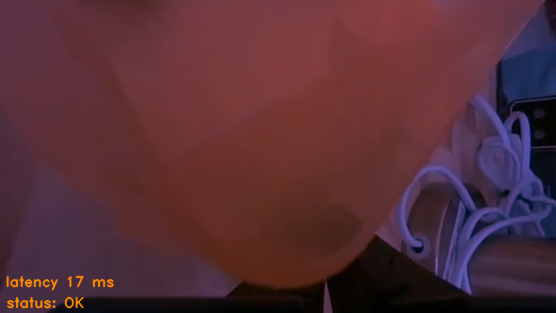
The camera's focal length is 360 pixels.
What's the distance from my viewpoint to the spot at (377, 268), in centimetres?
About 6.5 centimetres.

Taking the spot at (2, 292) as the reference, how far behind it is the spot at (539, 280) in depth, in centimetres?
About 9.0 centimetres.

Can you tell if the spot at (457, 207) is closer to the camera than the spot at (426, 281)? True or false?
False.

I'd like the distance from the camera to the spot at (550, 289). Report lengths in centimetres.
About 15.1 centimetres.

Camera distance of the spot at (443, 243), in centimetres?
About 16.8 centimetres.

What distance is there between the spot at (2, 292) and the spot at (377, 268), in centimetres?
About 6.7 centimetres.

